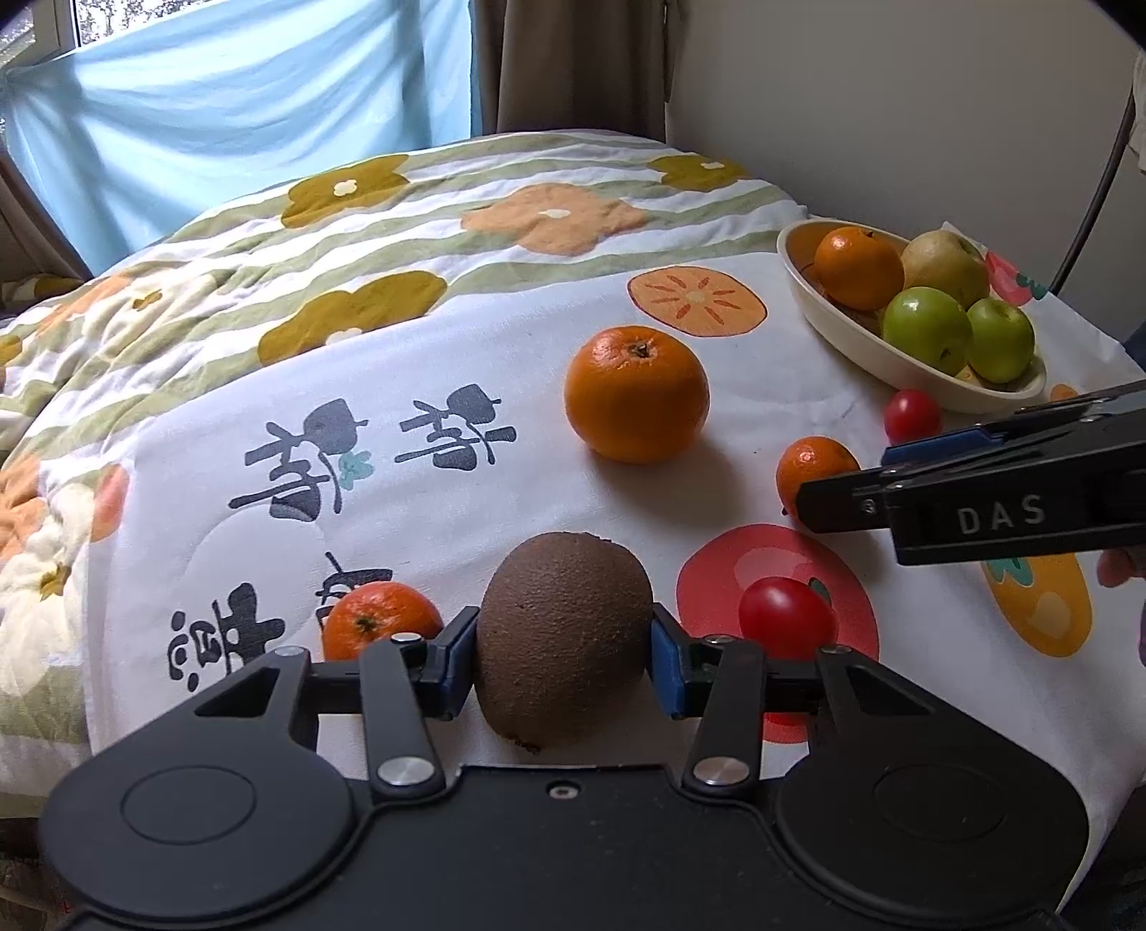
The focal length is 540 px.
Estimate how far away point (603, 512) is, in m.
0.205
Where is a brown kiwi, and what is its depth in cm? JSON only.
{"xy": [564, 638], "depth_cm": 12.4}
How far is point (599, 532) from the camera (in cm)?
19.9
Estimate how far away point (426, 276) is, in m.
0.651
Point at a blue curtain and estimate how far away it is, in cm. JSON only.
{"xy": [215, 115], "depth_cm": 87.2}
